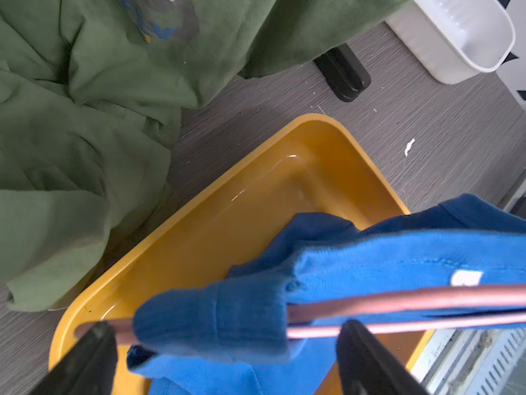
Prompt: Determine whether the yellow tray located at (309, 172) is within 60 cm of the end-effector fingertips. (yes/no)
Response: Yes.

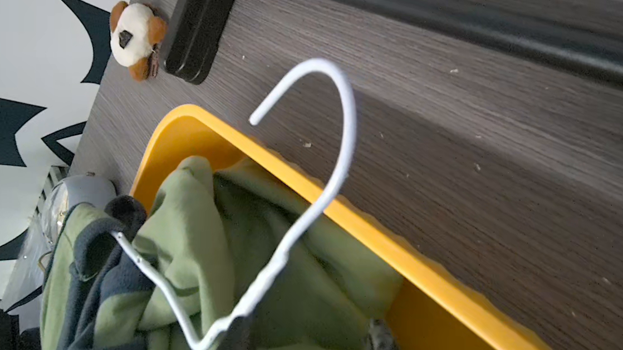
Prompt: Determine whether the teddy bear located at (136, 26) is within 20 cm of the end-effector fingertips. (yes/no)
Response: No.

